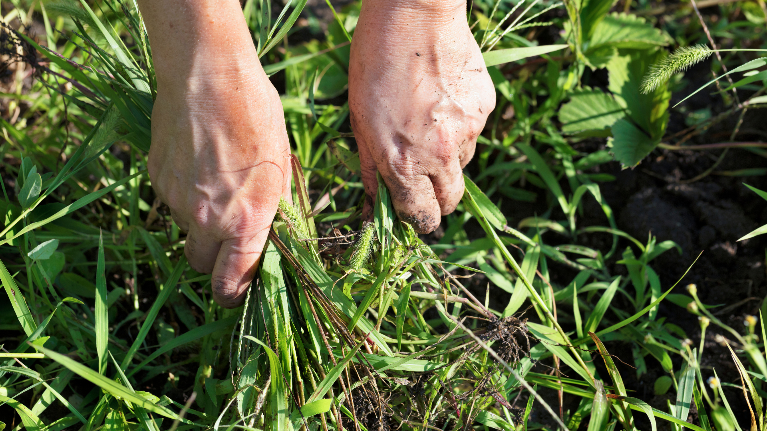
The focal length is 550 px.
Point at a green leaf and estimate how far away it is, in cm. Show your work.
Pixel: (109, 384)
Opposite edges: (40, 349), (190, 422)
Size in the image = √((190 - 40)² + (422 - 349)²) = 167 px
Real size ≈ 11.0 cm
Depth = focal length × real size / size in the image = 550 × 11.0 / 167 = 36.2 cm
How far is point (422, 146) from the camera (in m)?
0.428
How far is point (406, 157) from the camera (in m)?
0.432
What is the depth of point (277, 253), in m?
0.450
